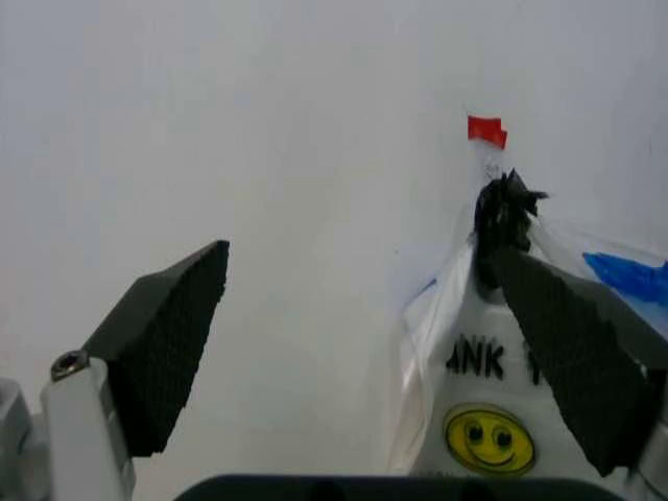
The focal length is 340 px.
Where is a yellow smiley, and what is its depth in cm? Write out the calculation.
Pixel: (487, 438)
Opposite edges: (446, 439), (531, 439)
Apparent size = 531 - 446 = 85 px
Real size: about 11.0 cm
Distance = focal length * real size / apparent size = 340 * 11.0 / 85 = 44.0 cm
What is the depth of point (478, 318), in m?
0.471
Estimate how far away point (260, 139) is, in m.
0.449
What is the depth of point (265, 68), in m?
0.448
